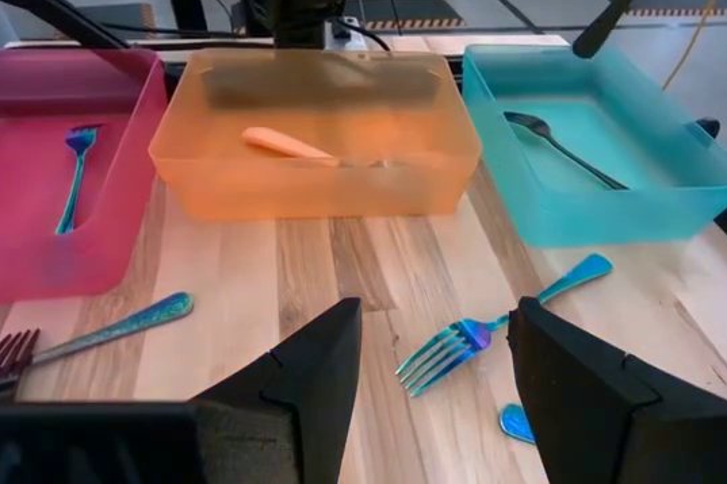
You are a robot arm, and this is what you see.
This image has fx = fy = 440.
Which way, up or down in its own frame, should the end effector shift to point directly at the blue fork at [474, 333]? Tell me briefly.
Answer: The gripper should go down.
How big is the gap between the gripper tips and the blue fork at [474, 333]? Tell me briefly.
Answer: I'd put it at 186mm.
